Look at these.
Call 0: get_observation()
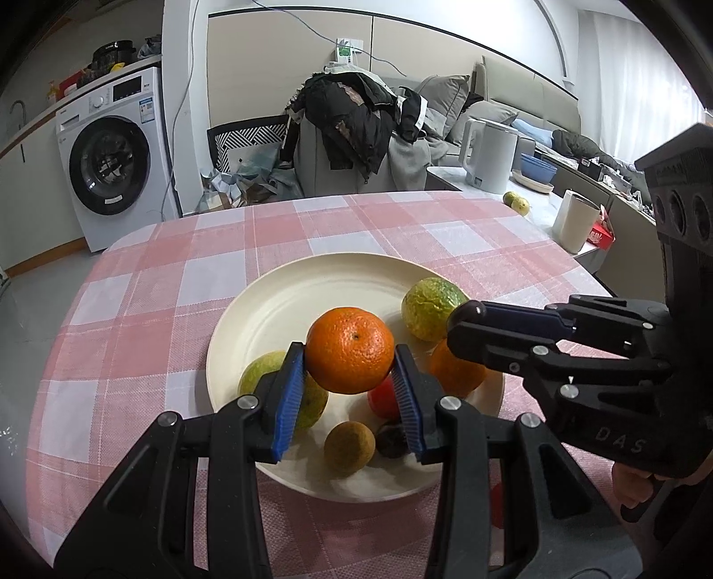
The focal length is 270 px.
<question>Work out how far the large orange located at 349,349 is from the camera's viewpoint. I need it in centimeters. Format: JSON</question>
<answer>{"result_cm": 10.4}</answer>
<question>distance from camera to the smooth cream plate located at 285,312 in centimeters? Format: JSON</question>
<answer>{"result_cm": 20.9}</answer>
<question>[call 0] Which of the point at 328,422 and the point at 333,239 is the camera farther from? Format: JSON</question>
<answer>{"result": "point at 333,239"}</answer>
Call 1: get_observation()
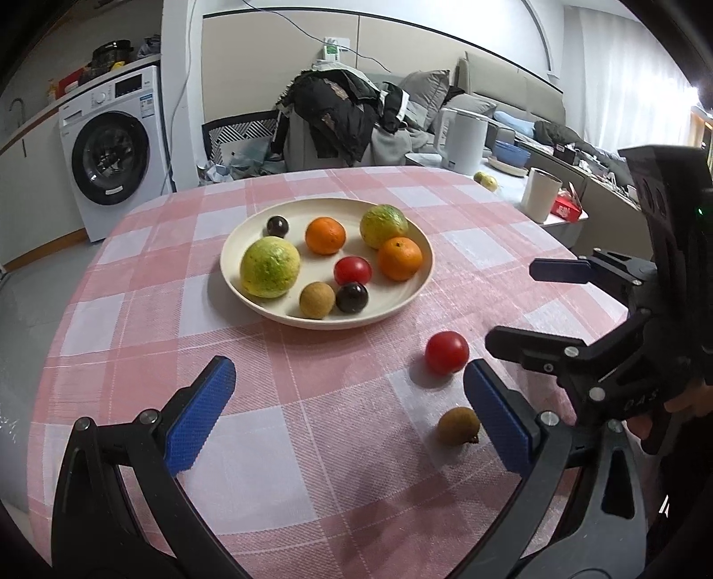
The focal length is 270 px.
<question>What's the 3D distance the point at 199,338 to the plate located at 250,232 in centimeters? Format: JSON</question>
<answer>{"result_cm": 12.8}</answer>
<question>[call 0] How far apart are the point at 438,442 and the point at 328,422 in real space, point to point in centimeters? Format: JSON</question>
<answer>{"result_cm": 9.8}</answer>
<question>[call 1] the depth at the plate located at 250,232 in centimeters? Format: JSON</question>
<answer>{"result_cm": 27.2}</answer>
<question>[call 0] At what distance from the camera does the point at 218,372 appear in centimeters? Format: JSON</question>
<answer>{"result_cm": 14.9}</answer>
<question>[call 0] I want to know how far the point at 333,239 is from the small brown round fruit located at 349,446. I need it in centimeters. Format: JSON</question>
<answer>{"result_cm": 23.3}</answer>
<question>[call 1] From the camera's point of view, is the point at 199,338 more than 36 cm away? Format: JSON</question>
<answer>{"result": false}</answer>
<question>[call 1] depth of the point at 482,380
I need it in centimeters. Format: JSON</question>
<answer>{"result_cm": 9.1}</answer>
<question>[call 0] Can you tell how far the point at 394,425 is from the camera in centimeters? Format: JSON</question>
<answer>{"result_cm": 13.0}</answer>
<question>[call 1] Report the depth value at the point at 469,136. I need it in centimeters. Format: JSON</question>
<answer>{"result_cm": 75.1}</answer>
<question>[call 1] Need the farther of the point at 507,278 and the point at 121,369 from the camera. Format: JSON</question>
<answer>{"result": "point at 507,278"}</answer>
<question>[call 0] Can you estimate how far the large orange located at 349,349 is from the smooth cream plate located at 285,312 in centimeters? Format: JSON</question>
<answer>{"result_cm": 11.6}</answer>
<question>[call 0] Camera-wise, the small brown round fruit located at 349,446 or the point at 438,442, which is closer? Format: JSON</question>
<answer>{"result": "point at 438,442"}</answer>
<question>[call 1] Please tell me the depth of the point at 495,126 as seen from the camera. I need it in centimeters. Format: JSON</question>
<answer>{"result_cm": 130.4}</answer>
